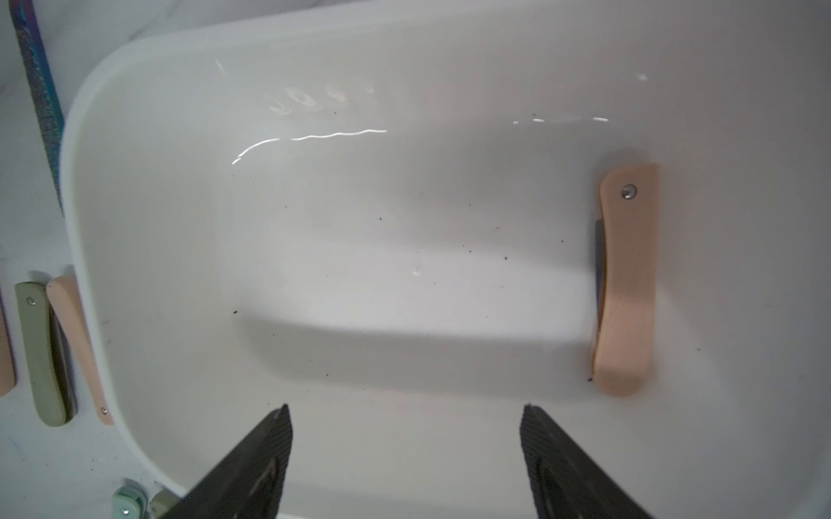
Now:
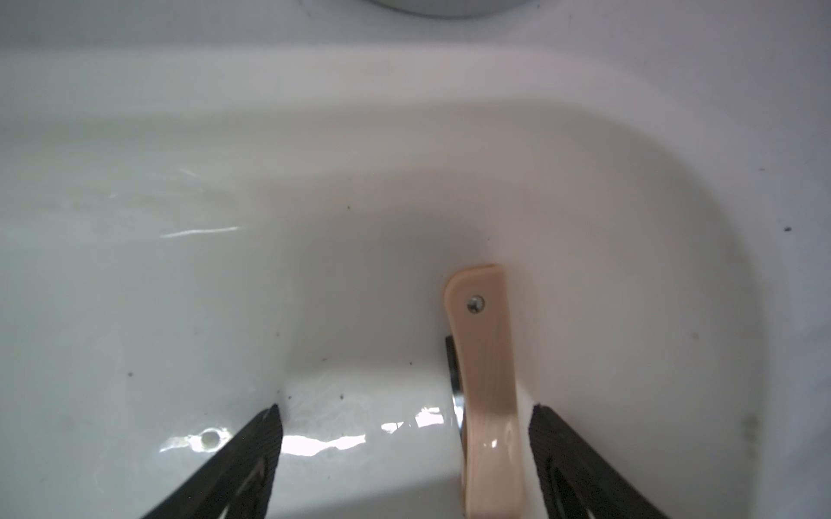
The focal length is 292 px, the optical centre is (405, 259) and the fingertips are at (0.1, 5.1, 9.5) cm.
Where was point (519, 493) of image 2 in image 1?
[647, 360]
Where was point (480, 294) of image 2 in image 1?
[634, 184]
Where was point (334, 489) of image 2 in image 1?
[488, 327]
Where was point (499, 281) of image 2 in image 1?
[653, 173]
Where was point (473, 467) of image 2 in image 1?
[607, 327]
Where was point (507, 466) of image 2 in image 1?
[639, 335]
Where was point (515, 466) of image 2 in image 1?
[646, 337]
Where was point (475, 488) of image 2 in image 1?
[605, 348]
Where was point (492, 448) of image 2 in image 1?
[627, 316]
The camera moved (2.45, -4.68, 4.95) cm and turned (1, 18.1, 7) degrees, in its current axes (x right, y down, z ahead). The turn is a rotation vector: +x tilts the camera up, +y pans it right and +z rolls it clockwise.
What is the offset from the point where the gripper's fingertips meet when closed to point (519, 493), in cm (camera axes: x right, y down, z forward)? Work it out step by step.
Same point in image 1: (647, 360)
Lens distortion: small
With the camera's turn undone = (647, 360) rotated by (-1, -18.1, -7) degrees = (529, 327)
Shift in y = 327 - 493 = -166 px
Pixels from centre = 327 - 259 = 68 px
Depth = (focal length * move down - pixels from centre * move ahead) / shift = (292 * (-4.68) - 68 * 4.95) / (-166) = (-1366.56 - 336.6) / (-166) = -1703.16 / (-166) = 10.3 cm
Right of the camera ~ 4.1 cm
Down from the camera ~ 7.7 cm
From the fingertips = (right, down, depth) - fingertips = (4.1, 7.7, 10.3) - (0.1, 5.1, 9.5) = (4.0, 2.6, 0.8) cm
Would closing now pinch that exact spot? no
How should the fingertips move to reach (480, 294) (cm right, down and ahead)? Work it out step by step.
Same point in image 1: (634, 184)
Lens distortion: small
With the camera's turn undone = (634, 184) rotated by (-1, -18.1, -7) degrees = (503, 183)
Shift in y = 183 - 294 = -111 px
Pixels from centre = 183 - 259 = -76 px
Depth = (focal length * move down - pixels from centre * move ahead) / shift = (292 * (-4.68) - (-76) * 4.95) / (-111) = (-1366.56 - (-376.2)) / (-111) = -990.36 / (-111) = 8.9 cm
Right of the camera = (x - centre x) * depth / focal length = (480 - 405) * 8.9 / 292 = 2.3 cm
Down from the camera = (y - centre y) * depth / focal length = (294 - 259) * 8.9 / 292 = 1.1 cm
From the fingertips = (right, down, depth) - fingertips = (2.3, 1.1, 8.9) - (0.1, 5.1, 9.5) = (2.2, -4.0, -0.6) cm
Would closing now pinch that exact spot? no
